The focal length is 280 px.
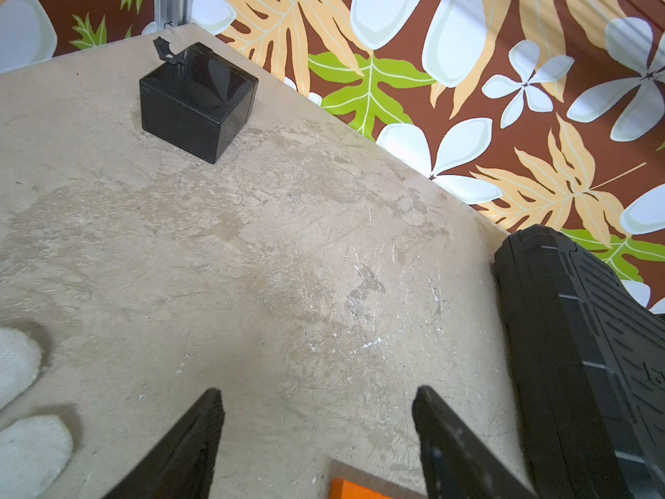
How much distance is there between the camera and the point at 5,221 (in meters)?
0.164

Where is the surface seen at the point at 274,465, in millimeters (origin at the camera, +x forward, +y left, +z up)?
(162, 34, -117)

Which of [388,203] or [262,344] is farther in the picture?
[388,203]

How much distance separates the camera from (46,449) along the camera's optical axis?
120 millimetres

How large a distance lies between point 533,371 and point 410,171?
28.8 centimetres

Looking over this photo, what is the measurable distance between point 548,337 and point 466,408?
4.02 inches

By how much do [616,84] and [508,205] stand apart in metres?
0.190

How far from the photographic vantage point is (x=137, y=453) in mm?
139

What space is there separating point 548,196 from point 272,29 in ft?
1.661

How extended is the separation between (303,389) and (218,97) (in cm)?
24.4

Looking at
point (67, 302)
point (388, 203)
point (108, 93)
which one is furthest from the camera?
point (388, 203)

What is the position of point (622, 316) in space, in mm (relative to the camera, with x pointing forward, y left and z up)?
(300, -299, -64)

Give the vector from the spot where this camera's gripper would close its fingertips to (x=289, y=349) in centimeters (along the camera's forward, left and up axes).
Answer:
(10.7, 2.9, -1.9)

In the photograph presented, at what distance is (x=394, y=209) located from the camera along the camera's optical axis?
1.196 ft

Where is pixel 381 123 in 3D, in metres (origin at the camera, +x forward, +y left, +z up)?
(0.461, -0.081, 0.195)

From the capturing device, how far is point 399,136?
0.467m

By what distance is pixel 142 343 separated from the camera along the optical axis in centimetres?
16.4

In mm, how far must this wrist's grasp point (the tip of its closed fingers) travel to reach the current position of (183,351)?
118

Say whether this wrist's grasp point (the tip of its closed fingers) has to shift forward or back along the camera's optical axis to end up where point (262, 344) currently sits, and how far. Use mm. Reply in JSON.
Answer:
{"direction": "forward", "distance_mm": 100}

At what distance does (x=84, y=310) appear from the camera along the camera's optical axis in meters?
0.160

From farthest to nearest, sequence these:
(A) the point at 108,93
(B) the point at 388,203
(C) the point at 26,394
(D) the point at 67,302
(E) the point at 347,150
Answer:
1. (E) the point at 347,150
2. (B) the point at 388,203
3. (A) the point at 108,93
4. (D) the point at 67,302
5. (C) the point at 26,394

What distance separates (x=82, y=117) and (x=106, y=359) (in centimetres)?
19.9

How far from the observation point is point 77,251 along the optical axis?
174 mm

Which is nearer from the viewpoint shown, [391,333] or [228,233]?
[228,233]

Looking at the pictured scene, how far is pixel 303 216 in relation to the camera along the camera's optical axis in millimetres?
283

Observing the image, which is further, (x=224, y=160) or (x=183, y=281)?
(x=224, y=160)

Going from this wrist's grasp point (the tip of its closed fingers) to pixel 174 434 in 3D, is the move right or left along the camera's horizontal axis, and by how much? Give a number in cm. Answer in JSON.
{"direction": "left", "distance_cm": 3.8}
